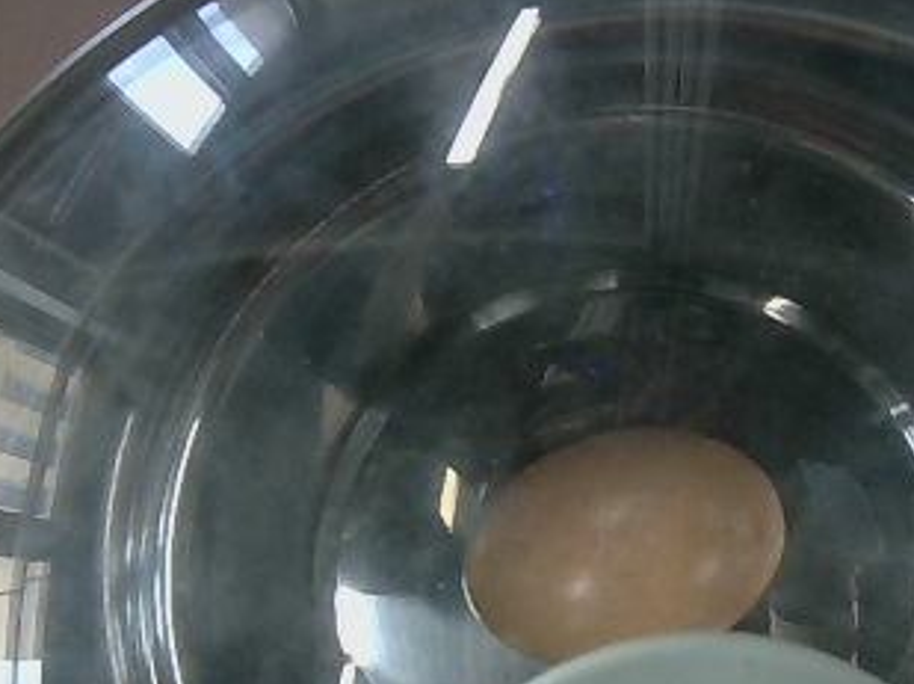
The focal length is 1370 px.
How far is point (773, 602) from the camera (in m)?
0.279
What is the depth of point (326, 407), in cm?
25.0
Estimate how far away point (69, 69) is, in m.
0.165
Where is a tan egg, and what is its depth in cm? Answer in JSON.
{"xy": [631, 534], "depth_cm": 24.4}
